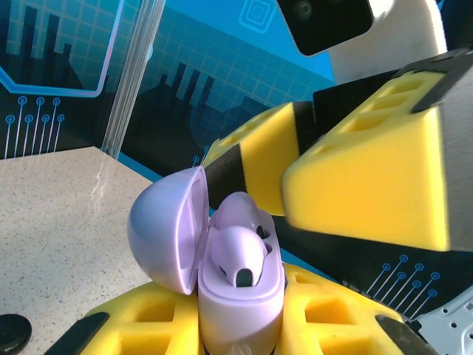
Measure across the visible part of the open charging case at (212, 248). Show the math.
Actual span ≈ 4.6 cm
Endpoints: (157, 181), (279, 331)
Span in pixels = √((279 - 157)² + (331 - 181)²) = 193 px
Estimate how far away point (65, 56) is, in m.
0.60
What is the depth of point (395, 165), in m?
0.07
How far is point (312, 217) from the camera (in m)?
0.07
